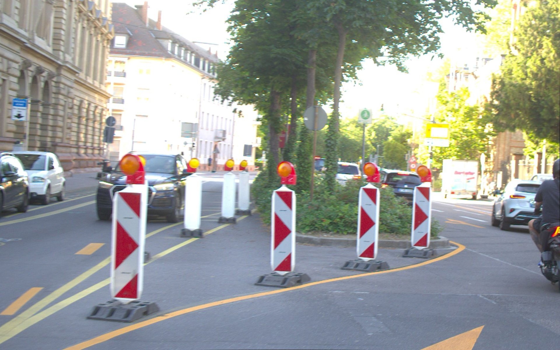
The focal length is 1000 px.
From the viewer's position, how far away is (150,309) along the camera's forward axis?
30.9 feet

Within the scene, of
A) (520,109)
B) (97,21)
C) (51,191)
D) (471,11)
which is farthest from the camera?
(97,21)

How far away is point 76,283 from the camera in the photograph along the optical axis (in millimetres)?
11627

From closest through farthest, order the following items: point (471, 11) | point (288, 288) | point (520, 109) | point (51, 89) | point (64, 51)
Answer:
point (288, 288)
point (471, 11)
point (51, 89)
point (64, 51)
point (520, 109)

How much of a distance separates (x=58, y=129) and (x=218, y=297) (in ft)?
128

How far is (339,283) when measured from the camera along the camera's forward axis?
12.5m

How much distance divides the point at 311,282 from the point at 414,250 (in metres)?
4.44

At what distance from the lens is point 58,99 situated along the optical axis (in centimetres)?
4853

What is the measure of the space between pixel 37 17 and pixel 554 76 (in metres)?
28.2

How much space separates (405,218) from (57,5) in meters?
29.2

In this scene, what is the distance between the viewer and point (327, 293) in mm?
11906

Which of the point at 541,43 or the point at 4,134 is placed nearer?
the point at 4,134

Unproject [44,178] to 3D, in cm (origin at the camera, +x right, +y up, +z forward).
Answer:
(-666, -21, 2848)

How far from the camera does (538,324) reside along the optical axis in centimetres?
985

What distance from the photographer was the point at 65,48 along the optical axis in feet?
162

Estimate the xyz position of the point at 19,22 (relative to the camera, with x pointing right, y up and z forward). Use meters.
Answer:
(-9.81, 5.60, 37.90)

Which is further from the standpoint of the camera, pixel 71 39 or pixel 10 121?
pixel 71 39

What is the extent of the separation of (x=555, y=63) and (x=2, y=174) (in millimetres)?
40185

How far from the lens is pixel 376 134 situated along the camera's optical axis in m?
27.6

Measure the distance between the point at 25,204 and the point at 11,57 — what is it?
1427 centimetres

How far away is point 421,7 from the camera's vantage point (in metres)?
21.9

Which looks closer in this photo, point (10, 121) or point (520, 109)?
point (10, 121)

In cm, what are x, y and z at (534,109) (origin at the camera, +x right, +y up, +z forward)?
(1471, 354, 5741)
